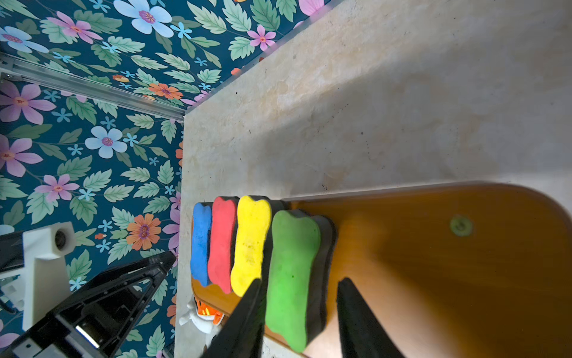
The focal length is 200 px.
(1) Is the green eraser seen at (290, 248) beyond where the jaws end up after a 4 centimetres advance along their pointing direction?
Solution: No
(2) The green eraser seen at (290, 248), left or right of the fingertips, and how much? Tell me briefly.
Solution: Something like 0.3 centimetres to the left.
